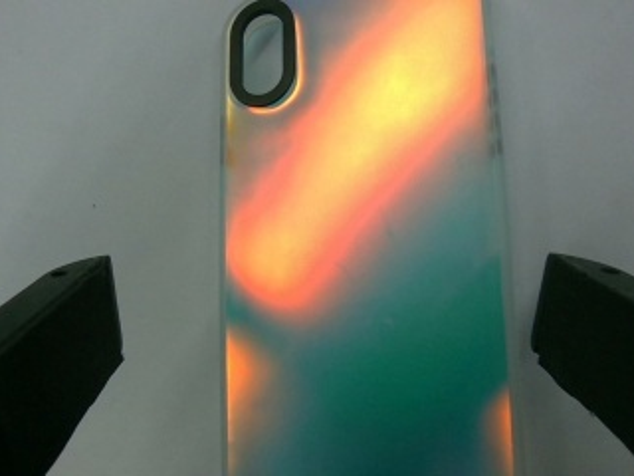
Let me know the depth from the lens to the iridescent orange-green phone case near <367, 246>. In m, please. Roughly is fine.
0.11 m.
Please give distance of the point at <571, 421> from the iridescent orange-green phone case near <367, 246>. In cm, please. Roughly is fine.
7 cm.
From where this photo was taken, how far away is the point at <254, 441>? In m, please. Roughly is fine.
0.10 m.
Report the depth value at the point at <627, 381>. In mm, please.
72 mm.
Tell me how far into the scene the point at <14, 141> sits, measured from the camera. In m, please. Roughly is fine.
0.15 m.
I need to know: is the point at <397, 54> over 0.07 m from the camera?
Yes.
